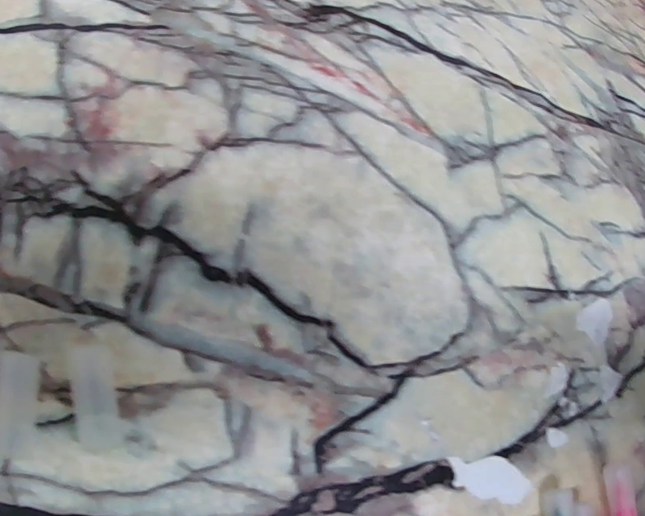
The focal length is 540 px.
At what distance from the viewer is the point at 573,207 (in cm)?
29.2

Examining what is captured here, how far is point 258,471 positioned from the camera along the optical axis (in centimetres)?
18.4

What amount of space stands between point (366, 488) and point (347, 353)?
55 mm

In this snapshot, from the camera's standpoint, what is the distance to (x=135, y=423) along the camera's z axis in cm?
17.3

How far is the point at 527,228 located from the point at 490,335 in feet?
0.217

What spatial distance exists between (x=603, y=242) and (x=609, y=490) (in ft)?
0.486

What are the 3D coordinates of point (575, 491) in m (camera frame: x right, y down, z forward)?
(0.132, 0.121, 0.239)

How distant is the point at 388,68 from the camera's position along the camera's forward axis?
26.2 cm

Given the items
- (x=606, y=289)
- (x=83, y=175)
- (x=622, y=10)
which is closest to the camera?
(x=83, y=175)

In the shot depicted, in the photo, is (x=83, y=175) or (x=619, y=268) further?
(x=619, y=268)

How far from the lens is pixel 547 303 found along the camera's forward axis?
261 mm

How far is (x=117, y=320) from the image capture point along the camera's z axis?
0.180 meters

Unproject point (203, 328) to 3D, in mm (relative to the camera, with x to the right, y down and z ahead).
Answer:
(-43, 25, 192)

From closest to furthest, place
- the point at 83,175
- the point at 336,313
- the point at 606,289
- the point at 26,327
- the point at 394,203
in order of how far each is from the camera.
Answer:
the point at 26,327 → the point at 83,175 → the point at 336,313 → the point at 394,203 → the point at 606,289

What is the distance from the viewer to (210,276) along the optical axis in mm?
198

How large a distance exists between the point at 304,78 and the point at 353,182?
0.181ft

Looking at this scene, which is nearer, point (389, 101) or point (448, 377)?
point (448, 377)

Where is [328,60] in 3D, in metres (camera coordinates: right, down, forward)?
(0.002, -0.096, 0.248)

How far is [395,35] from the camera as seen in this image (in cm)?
27.2

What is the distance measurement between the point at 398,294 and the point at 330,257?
34 mm

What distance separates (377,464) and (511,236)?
134mm

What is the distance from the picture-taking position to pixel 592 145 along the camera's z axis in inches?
12.53
